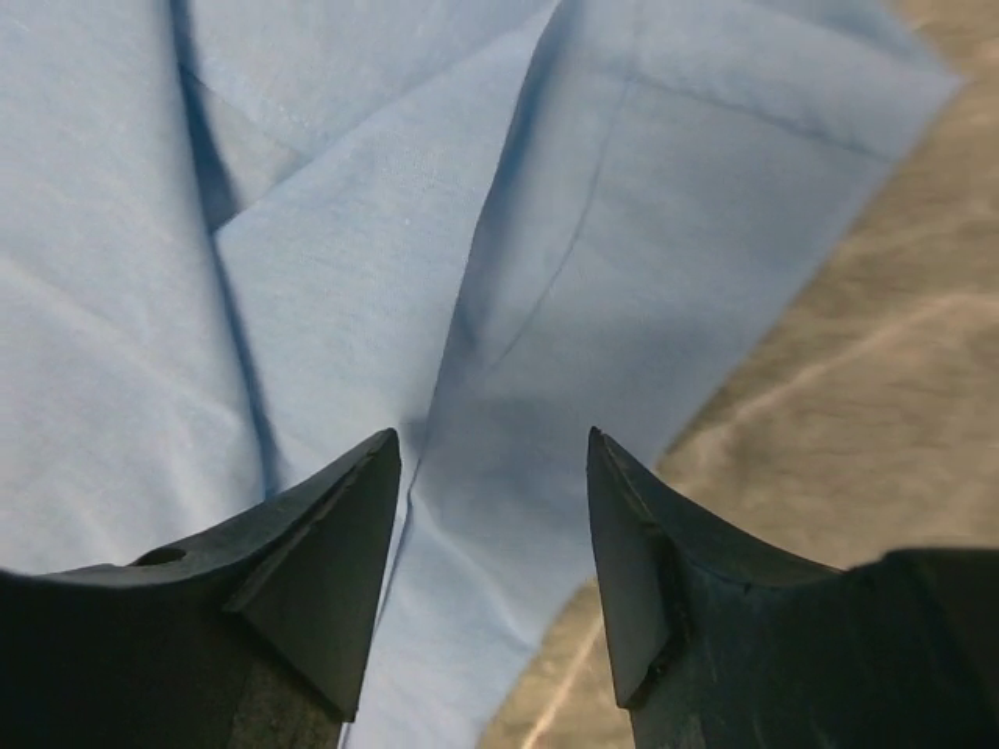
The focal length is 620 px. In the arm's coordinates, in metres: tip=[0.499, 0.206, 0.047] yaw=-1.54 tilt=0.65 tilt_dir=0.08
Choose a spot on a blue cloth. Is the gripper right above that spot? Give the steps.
Blue cloth: at (487, 227)
Going straight down, the gripper lands at: (497, 414)
Error right in the picture ≈ -0.002 m
Error up in the picture ≈ 0.052 m
Picture right, in the arm's axes = (cos(yaw), sin(yaw)) = (cos(-1.54), sin(-1.54)) = (0.031, -1.000)
Picture up, in the arm's axes = (-sin(yaw), cos(yaw)) = (1.000, 0.031)
Move = error right * picture right + error up * picture up = -0.002 * (0.031, -1.000) + 0.052 * (1.000, 0.031) = (0.052, 0.004) m
Goal = tip + move = (0.499, 0.206) + (0.052, 0.004) = (0.551, 0.210) m
Distance to move = sqrt(0.052^2 + 0.004^2) = 0.052 m
Lined up (within 0.02 m)? 0.052 >= 0.02, so no
